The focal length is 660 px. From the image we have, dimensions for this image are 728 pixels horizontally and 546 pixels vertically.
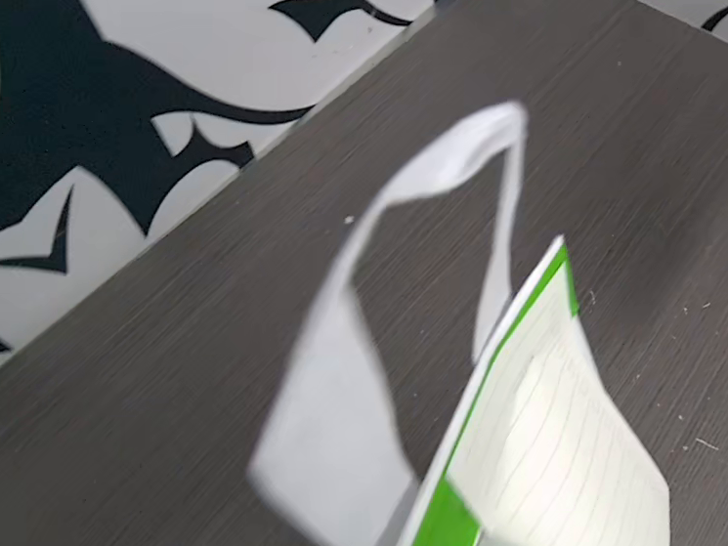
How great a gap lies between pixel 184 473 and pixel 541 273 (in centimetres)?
34.3

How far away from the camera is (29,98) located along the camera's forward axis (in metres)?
0.509

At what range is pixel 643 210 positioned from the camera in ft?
1.745

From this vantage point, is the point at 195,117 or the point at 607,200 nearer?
the point at 607,200

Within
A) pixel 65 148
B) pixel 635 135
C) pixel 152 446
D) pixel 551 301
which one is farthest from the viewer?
pixel 635 135

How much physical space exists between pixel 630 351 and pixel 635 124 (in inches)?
9.22

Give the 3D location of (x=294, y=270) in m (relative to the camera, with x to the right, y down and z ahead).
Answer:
(-0.050, 0.000, 0.555)

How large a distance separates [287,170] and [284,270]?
10.5cm

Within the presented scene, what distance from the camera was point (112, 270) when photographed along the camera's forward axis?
0.606m

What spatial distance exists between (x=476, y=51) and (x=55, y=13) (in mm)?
362

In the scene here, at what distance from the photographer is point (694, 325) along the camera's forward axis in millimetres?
461

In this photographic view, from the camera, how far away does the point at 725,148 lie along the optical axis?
1.830ft

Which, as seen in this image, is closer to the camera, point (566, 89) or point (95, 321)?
point (95, 321)

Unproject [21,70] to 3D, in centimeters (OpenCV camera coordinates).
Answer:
(-21.0, -11.6, 49.8)

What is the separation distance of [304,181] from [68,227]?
18.0cm

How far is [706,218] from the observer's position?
51.7cm

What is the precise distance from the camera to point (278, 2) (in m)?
0.620

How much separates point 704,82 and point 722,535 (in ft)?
1.393

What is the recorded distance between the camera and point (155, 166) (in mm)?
596

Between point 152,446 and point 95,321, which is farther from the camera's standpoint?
point 95,321

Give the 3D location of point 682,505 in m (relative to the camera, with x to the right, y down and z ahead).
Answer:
(0.209, 0.143, 0.386)

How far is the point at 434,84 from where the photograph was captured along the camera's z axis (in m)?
0.662

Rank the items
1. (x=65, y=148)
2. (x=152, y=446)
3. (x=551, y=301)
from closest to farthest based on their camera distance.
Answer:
(x=551, y=301) < (x=152, y=446) < (x=65, y=148)
